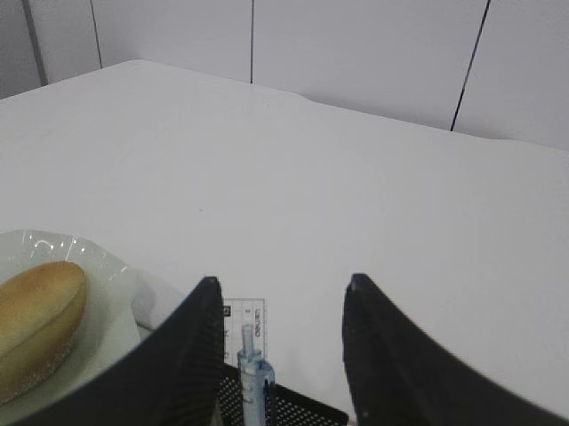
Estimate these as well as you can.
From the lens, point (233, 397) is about 20.8 centimeters away.
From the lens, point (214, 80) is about 90.2 centimeters away.
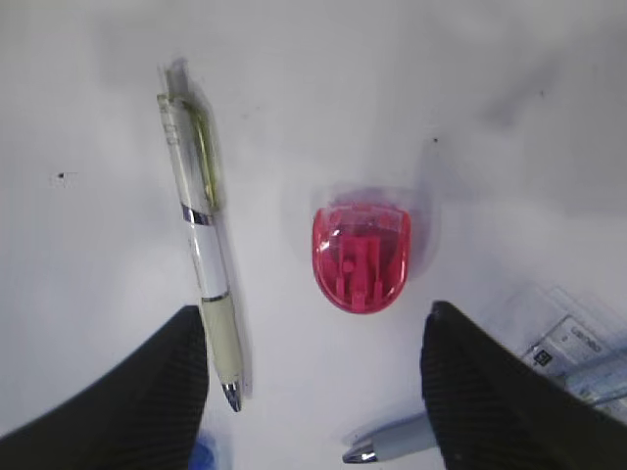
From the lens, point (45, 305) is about 23.4 centimeters away.
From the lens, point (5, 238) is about 23.0 centimeters away.
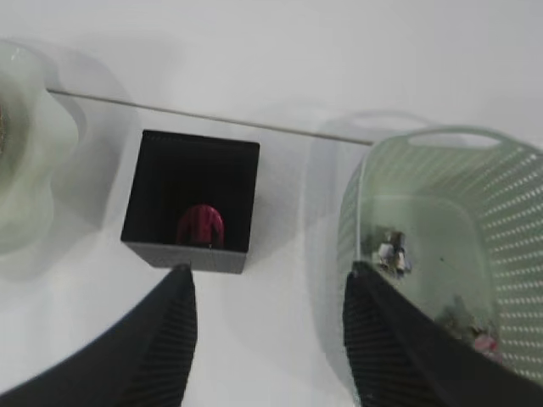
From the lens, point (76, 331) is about 31.2 centimeters away.
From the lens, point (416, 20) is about 43.8 centimeters away.
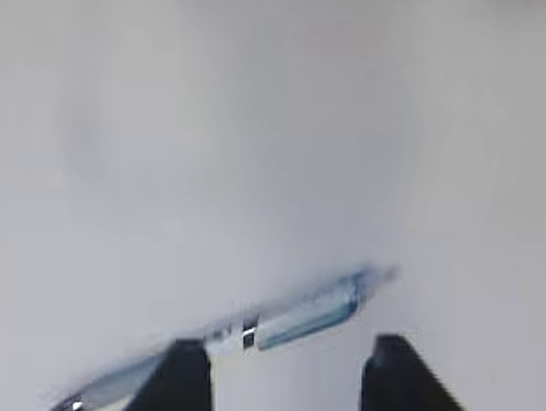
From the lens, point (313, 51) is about 34.0 centimeters away.
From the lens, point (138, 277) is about 35.5 centimeters away.
